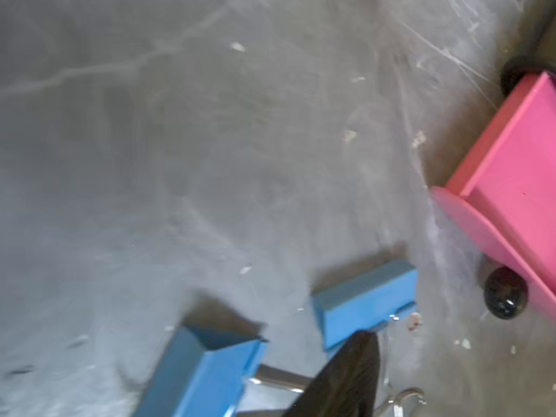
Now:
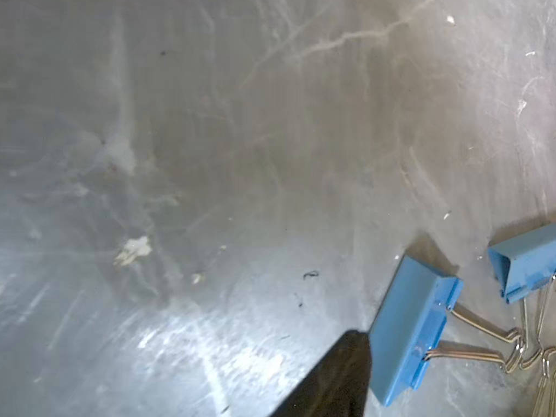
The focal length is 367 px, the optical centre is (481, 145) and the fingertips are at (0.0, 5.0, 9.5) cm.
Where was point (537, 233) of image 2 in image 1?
[370, 275]
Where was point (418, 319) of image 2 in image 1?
[179, 404]
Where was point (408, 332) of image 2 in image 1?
out of view
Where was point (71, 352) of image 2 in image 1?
out of view
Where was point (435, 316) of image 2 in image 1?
[224, 389]
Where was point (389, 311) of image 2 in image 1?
[152, 396]
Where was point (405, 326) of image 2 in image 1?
[162, 415]
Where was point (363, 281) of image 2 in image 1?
[115, 364]
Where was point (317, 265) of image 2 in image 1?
[32, 358]
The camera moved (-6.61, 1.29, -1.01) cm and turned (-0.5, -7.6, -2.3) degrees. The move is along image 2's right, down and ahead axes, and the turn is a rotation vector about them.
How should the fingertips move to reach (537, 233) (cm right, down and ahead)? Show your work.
Same point in image 1: (370, 275)
Lens distortion: small
With the camera's turn undone = (370, 275) rotated by (0.5, 7.6, 2.3) degrees = (417, 264)
Disparity in x = 417 - 537 = -120 px
Pixels from centre = 417 - 481 = -64 px
Depth = (focal length * move right - pixels from centre * move ahead) / disparity = (367 * (-6.61) - (-64) * (-1.01)) / (-120) = (-2425.87 - 64.64) / (-120) = -2490.51 / (-120) = 20.8 cm
Right of the camera ≈ 3.2 cm
Down from the camera ≈ 4.7 cm
Offset = (right, down, depth) - fingertips = (3.2, 4.7, 20.8) - (0.0, 5.0, 9.5) = (3.2, -0.3, 11.3) cm
Would closing now pinch that exact spot? no
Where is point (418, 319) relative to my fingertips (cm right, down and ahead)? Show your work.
Same point in image 1: (179, 404)
Lens distortion: small
With the camera's turn undone = (179, 404) rotated by (0.5, 7.6, 2.3) degrees = (246, 366)
Disparity in x = 246 - 418 = -172 px
Pixels from centre = 246 - 481 = -235 px
Depth = (focal length * move right - pixels from centre * move ahead) / disparity = (367 * (-6.61) - (-235) * (-1.01)) / (-172) = (-2425.87 - 237.35) / (-172) = -2663.22 / (-172) = 15.5 cm
Right of the camera ≈ -2.7 cm
Down from the camera ≈ 6.9 cm
Offset = (right, down, depth) - fingertips = (-2.7, 6.9, 15.5) - (0.0, 5.0, 9.5) = (-2.7, 1.9, 6.0) cm
Would closing now pinch that exact spot? no
